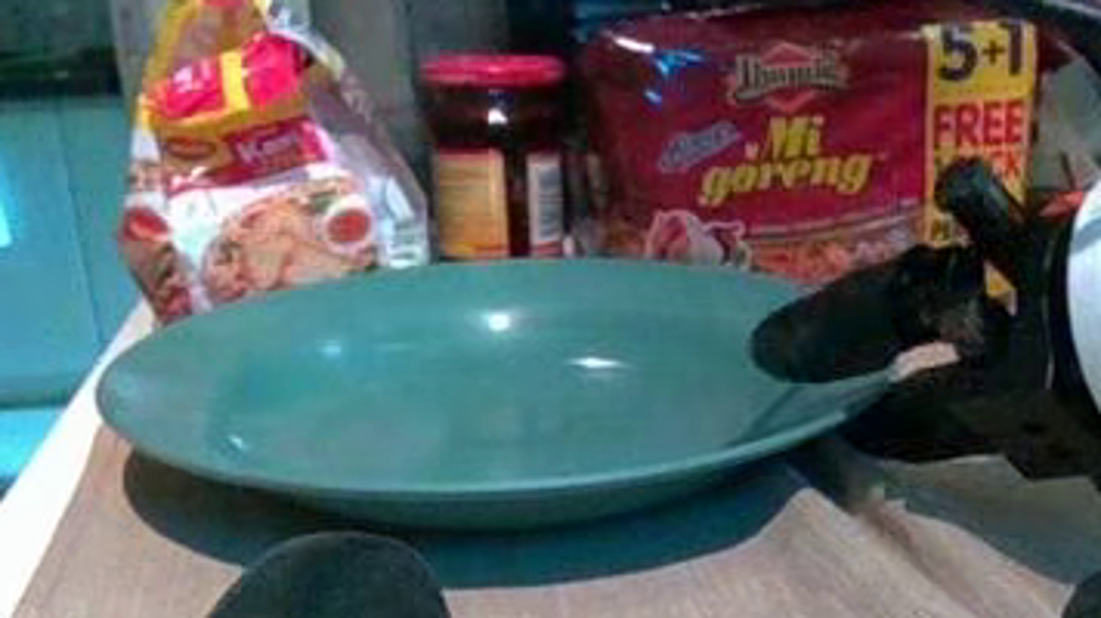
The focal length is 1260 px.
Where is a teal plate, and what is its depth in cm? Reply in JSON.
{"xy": [502, 393], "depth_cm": 42.0}
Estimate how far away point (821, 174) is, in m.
0.481
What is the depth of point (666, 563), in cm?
28.3
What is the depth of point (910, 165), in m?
0.486
